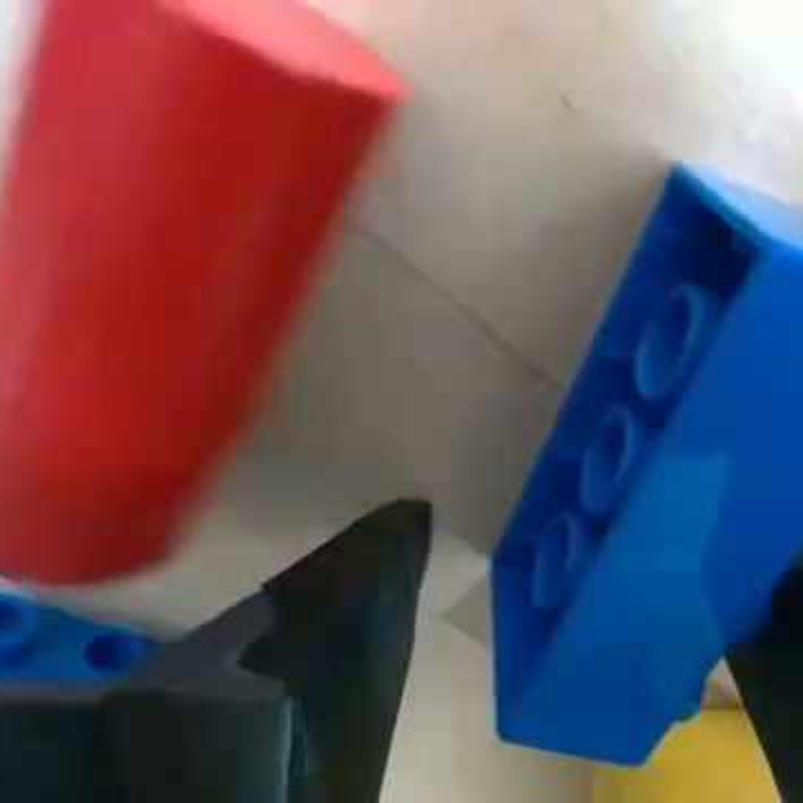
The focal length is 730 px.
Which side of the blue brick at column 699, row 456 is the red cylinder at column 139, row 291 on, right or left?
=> Left.
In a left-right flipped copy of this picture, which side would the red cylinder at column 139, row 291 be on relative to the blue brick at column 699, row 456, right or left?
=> Right.
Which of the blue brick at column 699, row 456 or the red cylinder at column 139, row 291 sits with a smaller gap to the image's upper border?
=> The red cylinder.
